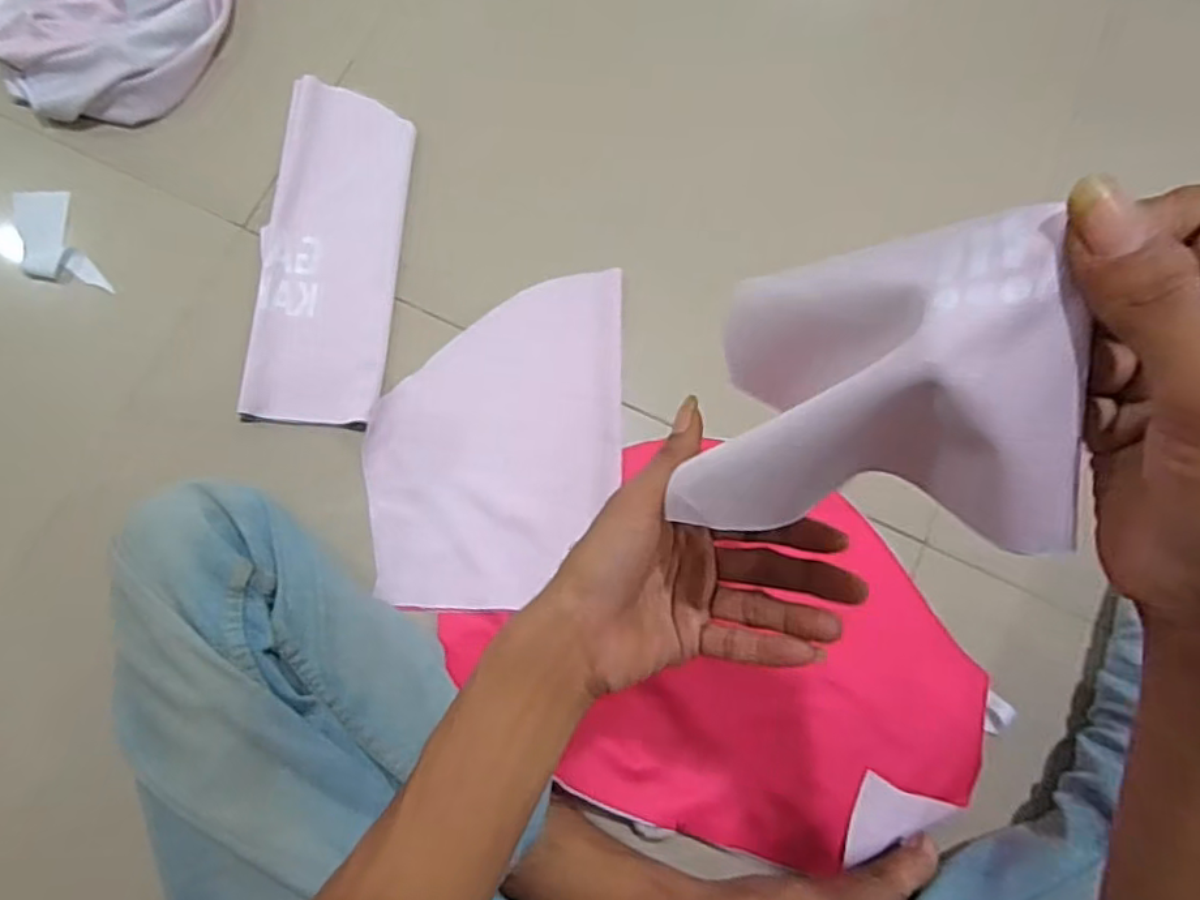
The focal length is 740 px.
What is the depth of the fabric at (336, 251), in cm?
60.7
